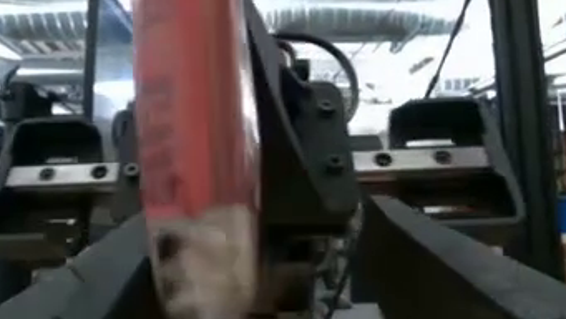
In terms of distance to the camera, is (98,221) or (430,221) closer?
(430,221)

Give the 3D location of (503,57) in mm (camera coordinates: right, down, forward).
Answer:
(201, -95, 511)

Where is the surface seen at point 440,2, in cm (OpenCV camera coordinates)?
(123.5, -124.7, 433.5)

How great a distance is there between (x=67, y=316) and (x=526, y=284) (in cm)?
5.7

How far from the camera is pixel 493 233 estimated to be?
0.571 feet

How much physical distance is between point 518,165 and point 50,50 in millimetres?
4785

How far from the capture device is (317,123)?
184mm

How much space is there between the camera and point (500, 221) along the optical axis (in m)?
0.17

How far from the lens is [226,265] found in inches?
2.75

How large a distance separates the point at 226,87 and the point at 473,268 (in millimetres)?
42

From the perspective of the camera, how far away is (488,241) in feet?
0.58

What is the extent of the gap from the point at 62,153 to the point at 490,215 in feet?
0.53

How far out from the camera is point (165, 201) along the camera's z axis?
6.8cm

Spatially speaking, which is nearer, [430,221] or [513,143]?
[430,221]

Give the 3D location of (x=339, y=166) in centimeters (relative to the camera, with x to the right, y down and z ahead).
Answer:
(1.7, 0.2, 16.9)

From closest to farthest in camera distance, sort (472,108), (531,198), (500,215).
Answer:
(500,215), (472,108), (531,198)

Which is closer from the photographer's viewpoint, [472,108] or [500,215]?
[500,215]

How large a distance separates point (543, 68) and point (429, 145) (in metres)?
0.35

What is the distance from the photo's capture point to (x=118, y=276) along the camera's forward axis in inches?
2.77

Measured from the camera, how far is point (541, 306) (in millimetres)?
68

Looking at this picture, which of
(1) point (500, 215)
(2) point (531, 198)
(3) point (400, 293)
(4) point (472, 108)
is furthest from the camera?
(2) point (531, 198)

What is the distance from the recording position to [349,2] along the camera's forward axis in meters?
4.27
